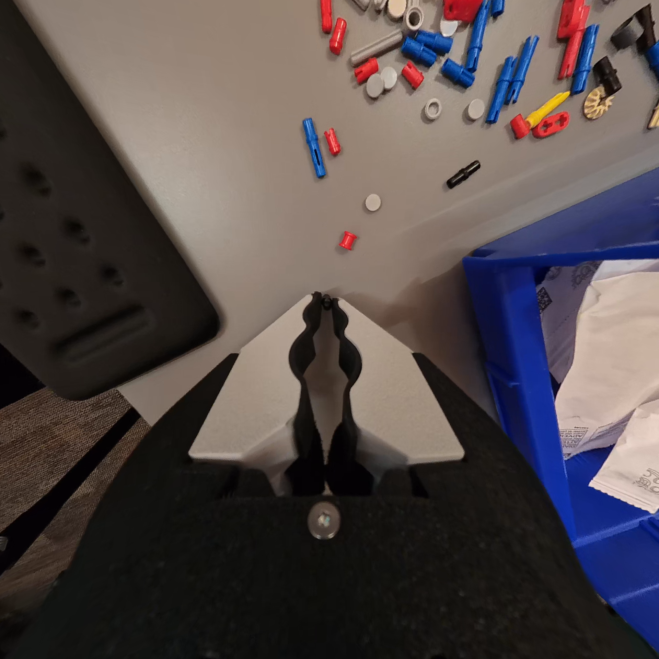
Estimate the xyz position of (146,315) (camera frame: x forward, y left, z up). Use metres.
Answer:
(0.137, 0.091, 0.007)

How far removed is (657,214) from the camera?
9.6 centimetres

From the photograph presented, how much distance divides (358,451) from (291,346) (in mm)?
42

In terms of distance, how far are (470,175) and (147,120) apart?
0.157 meters

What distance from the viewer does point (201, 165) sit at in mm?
133

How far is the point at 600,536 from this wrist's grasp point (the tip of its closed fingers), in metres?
0.226

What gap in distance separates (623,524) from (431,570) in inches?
8.96

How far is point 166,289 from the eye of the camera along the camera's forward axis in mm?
135

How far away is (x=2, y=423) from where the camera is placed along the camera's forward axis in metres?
0.930

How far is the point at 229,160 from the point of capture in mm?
133

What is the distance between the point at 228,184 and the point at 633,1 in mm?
200

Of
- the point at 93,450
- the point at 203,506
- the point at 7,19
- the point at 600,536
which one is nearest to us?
the point at 203,506

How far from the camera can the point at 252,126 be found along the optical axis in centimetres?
12.9

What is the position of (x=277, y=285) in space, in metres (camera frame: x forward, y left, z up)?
(0.156, 0.029, 0.025)

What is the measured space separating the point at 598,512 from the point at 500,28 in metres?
0.280

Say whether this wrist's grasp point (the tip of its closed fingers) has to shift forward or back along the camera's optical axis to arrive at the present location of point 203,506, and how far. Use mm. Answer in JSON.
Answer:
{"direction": "back", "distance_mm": 101}

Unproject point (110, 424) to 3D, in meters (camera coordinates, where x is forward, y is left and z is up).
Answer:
(0.959, 0.760, -0.329)

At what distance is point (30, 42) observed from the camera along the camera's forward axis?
0.108 metres

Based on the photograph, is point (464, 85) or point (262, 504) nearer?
point (262, 504)

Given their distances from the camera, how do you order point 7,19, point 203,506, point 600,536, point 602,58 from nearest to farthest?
1. point 203,506
2. point 7,19
3. point 602,58
4. point 600,536

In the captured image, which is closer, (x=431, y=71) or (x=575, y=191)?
(x=431, y=71)

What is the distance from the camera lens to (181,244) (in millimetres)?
145

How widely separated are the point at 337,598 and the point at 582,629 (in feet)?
0.119

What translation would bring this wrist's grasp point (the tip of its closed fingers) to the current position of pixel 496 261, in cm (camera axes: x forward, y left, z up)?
(-4.3, -6.7, 1.2)

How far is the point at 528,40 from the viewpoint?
122mm

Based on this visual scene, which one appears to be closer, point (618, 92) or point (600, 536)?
point (618, 92)

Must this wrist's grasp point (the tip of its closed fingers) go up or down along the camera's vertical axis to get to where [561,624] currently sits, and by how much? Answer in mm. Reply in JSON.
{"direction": "down", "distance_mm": 56}
